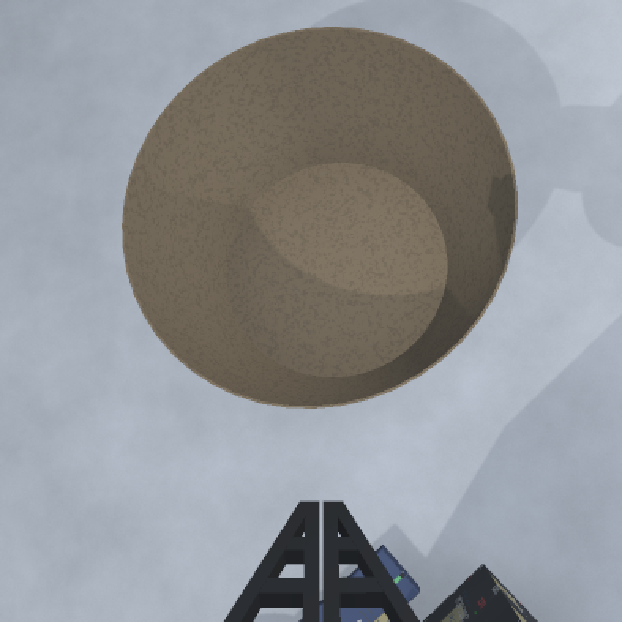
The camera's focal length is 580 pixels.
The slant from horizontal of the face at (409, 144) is 72°.
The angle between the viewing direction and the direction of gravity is 17°.
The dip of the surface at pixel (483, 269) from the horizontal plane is 75°.
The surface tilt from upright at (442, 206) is 19°.
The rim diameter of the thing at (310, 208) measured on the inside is 19.9cm.
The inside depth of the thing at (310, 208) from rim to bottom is 9.4cm.
